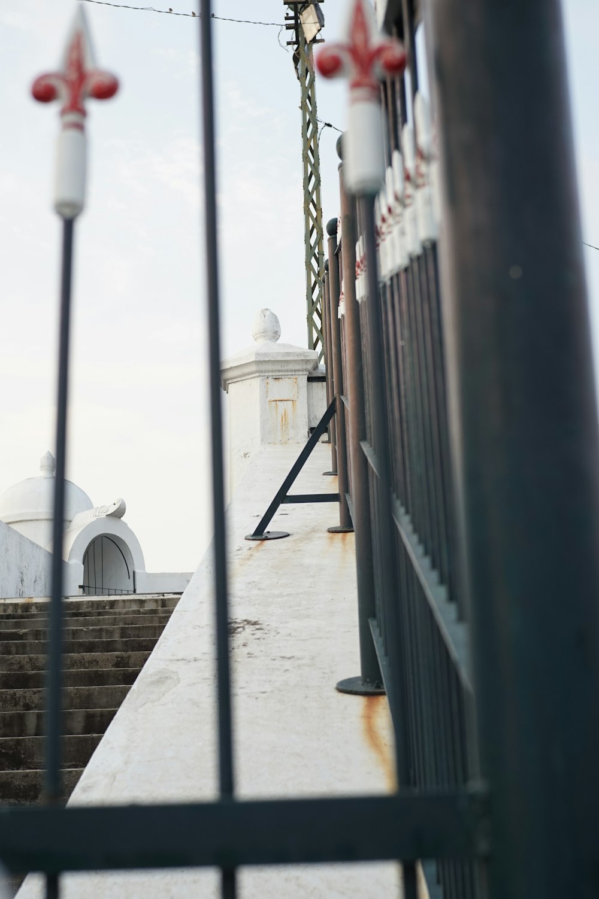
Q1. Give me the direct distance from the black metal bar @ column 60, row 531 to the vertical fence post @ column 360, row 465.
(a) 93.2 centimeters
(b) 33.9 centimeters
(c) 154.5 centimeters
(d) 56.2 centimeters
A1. a

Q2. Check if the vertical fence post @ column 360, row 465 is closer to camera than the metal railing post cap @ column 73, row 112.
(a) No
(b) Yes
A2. a

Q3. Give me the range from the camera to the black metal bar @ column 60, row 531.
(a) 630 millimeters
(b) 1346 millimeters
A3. b

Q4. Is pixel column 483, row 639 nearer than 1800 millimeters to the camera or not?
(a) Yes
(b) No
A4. a

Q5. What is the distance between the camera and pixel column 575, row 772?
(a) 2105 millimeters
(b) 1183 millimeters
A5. b

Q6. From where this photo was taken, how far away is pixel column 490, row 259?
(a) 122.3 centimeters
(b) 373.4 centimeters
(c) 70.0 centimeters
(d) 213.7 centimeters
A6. a

